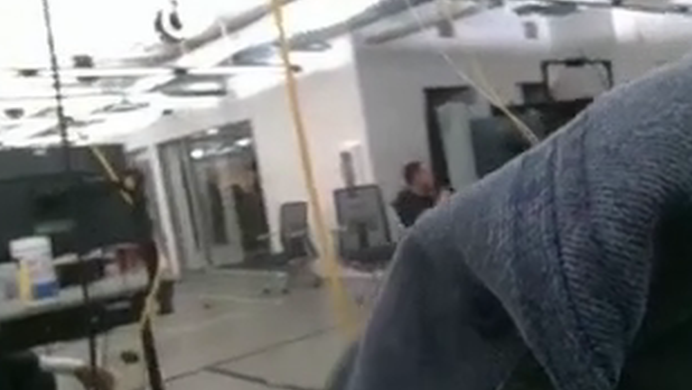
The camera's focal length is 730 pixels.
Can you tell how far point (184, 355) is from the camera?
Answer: 5.03 m.
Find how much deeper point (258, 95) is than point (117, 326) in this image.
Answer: 2.55 m.
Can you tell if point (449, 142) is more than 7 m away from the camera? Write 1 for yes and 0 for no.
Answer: 0
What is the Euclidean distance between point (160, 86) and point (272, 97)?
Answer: 0.71 m.
